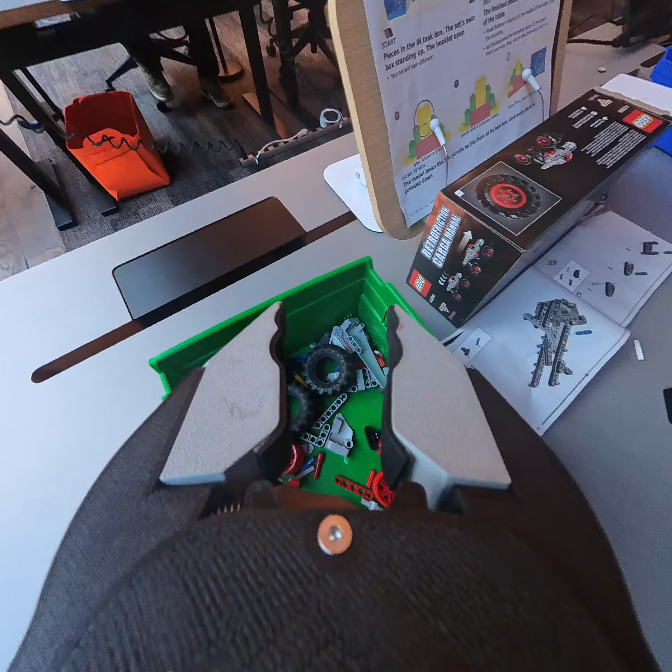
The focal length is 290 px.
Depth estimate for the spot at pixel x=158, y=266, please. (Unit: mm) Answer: Estimated at 395 mm.
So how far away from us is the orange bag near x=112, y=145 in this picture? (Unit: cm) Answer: Looks like 126.1 cm.
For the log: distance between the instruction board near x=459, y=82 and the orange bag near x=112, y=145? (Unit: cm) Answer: roughly 157.4 cm
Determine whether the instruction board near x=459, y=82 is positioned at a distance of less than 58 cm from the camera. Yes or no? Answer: Yes
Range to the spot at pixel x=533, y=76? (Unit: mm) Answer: Its depth is about 344 mm.
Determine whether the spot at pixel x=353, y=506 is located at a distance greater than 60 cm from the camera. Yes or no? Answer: No
